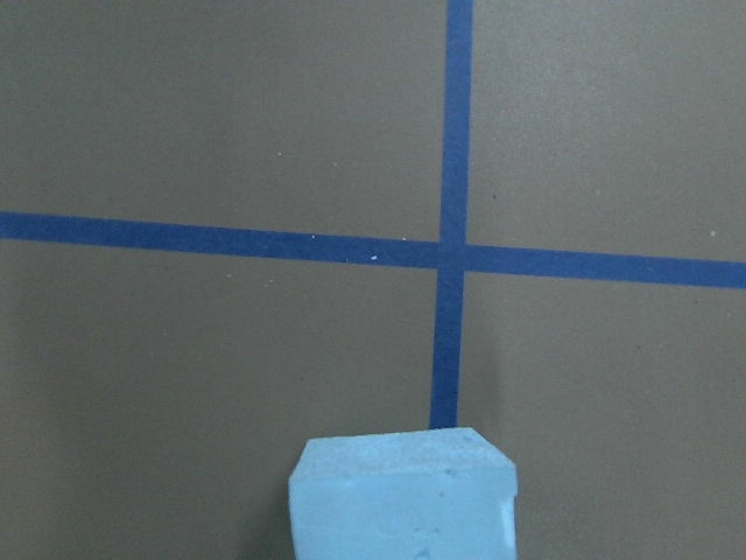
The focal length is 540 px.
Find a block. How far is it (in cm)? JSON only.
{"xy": [428, 495], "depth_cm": 13.0}
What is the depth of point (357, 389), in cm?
19.4
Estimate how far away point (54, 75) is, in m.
0.200
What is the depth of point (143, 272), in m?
0.195
